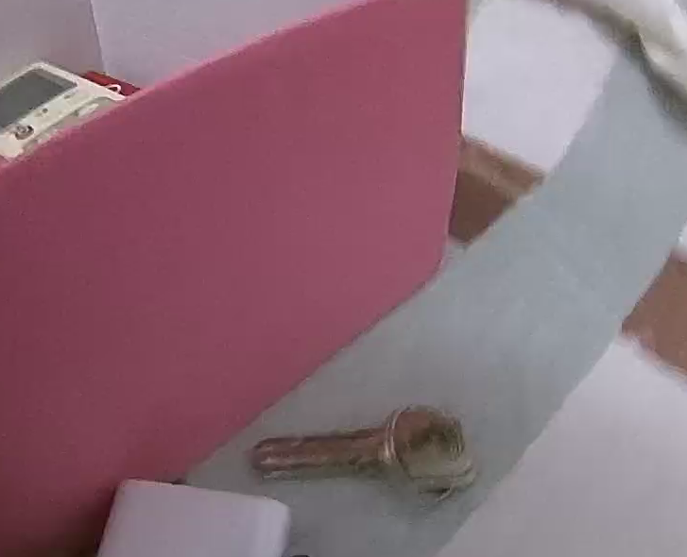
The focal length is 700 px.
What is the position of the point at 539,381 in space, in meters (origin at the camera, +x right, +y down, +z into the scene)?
(0.061, 0.029, 0.212)

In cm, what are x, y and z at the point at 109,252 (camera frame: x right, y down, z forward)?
(-4.2, -0.5, 12.4)

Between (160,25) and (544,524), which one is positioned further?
(160,25)

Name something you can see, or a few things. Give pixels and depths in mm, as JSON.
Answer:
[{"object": "striped bedding", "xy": [611, 443], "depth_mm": 197}]

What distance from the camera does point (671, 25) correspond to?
0.884 ft

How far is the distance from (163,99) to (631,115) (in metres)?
0.252

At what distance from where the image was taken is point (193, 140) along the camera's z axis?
0.420 ft

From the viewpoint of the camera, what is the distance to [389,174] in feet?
0.625

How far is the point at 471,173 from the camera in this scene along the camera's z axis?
0.293 meters

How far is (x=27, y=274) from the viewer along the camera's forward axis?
0.111 m

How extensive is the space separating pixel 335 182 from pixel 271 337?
43 millimetres

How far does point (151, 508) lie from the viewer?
129 mm

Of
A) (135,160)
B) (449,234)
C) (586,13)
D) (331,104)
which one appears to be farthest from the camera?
(586,13)

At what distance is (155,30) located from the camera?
28.8 centimetres

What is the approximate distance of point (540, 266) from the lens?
25.1 centimetres

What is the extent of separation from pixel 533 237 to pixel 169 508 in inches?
7.16

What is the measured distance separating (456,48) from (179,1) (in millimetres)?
133

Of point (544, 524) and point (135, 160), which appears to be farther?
point (544, 524)
